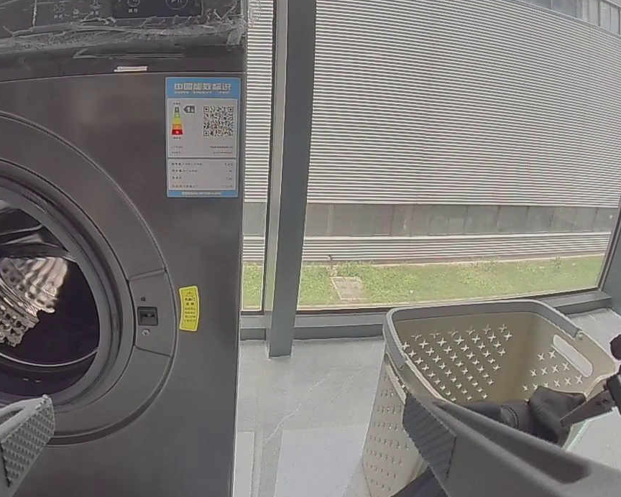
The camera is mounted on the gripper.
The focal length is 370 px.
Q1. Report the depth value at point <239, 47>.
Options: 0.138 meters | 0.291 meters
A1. 0.291 meters

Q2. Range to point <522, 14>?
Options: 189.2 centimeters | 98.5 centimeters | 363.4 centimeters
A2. 98.5 centimeters

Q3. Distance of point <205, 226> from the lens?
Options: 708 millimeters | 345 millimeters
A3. 345 millimeters

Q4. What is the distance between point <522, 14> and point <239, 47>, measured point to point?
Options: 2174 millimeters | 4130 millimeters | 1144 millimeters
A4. 1144 millimeters

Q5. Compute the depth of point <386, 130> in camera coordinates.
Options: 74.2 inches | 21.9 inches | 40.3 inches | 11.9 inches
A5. 40.3 inches

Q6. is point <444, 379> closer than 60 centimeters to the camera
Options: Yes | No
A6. No

